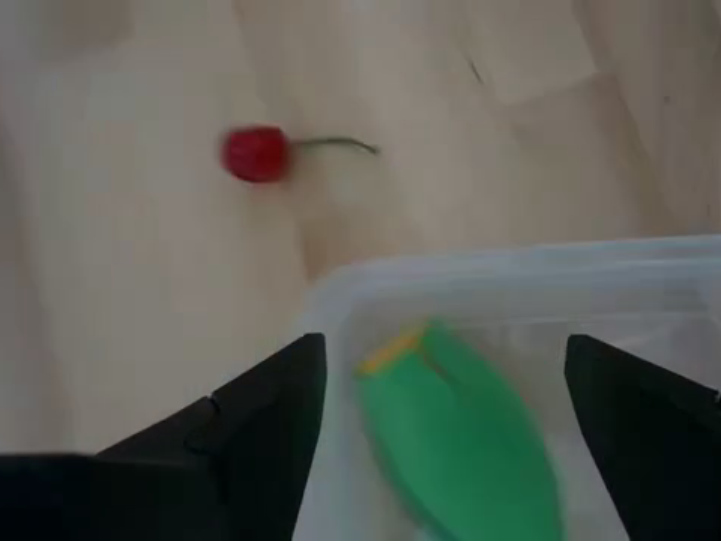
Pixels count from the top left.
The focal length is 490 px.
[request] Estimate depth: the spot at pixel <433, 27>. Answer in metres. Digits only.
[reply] 0.205
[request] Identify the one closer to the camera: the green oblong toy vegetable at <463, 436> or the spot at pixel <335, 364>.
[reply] green oblong toy vegetable at <463, 436>
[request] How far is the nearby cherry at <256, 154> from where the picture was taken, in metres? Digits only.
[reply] 0.193
